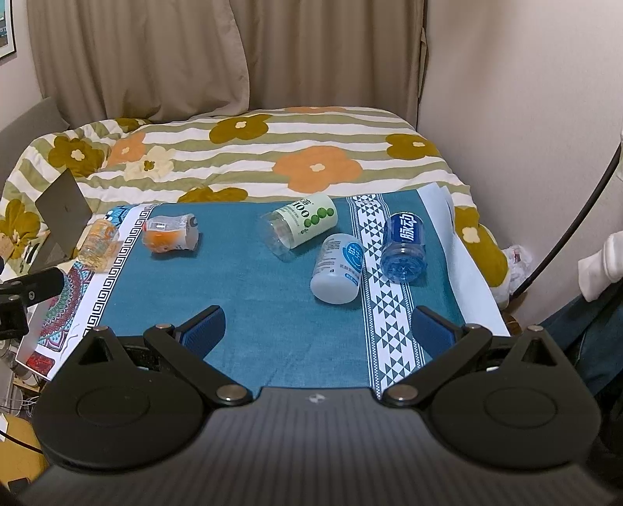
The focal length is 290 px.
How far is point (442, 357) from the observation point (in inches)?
2.72

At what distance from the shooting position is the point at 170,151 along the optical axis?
107.2 cm

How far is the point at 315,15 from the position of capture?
1.078 meters

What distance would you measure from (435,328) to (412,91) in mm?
1520

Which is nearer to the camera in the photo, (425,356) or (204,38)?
(425,356)

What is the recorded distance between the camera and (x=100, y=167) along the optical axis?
1.062 meters

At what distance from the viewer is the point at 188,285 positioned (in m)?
0.395

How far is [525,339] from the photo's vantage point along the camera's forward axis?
69 mm

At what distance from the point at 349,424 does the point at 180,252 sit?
457 millimetres

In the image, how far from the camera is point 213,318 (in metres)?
0.115

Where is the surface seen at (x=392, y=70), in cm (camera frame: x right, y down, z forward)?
(40.2, -90.1, 130.1)

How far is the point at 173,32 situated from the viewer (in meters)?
1.005

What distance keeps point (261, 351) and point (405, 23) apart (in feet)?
5.016

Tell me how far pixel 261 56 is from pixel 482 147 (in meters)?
1.104

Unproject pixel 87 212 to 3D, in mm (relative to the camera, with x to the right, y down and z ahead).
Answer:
(-823, -105, 802)

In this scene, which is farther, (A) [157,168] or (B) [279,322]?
(A) [157,168]

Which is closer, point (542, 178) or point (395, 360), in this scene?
point (395, 360)

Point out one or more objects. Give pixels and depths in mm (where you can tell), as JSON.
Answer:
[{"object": "teal cloth", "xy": [249, 311], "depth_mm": 368}, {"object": "green-labelled clear cup", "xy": [302, 226]}, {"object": "orange cup", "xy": [171, 234], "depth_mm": 403}]
